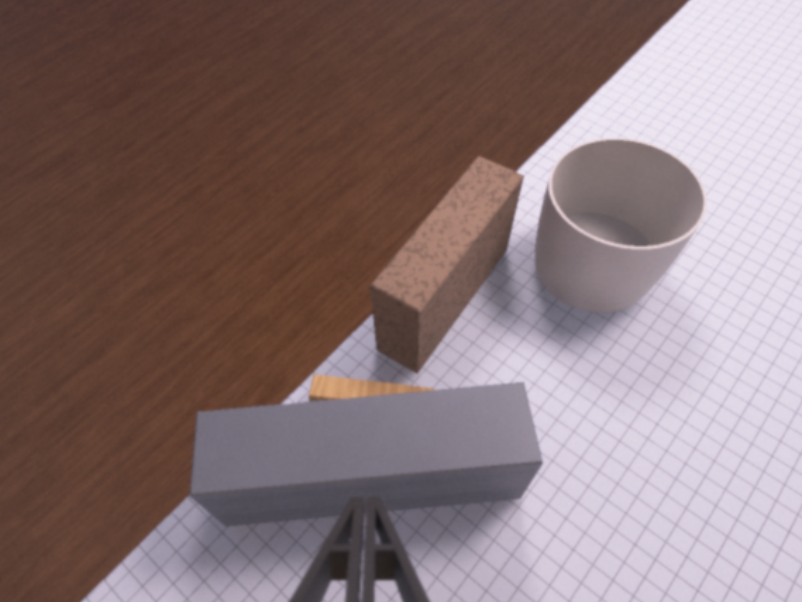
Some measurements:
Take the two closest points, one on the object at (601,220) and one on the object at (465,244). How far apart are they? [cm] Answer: 1.2 cm
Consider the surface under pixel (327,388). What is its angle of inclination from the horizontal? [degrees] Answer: 0 degrees
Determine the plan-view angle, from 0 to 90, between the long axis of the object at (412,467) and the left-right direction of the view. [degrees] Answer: 6 degrees
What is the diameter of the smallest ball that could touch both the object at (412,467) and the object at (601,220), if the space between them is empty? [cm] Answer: 7.7 cm
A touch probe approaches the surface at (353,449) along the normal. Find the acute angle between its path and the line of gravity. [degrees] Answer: 0 degrees
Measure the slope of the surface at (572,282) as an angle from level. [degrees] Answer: 85 degrees
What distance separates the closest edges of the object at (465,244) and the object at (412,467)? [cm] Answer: 3.3 cm
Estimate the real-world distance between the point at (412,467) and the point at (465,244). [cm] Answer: 10.4 cm
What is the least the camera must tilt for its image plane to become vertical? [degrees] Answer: 55 degrees
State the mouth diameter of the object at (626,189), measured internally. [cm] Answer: 7.0 cm
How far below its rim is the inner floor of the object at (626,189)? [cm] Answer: 5.0 cm
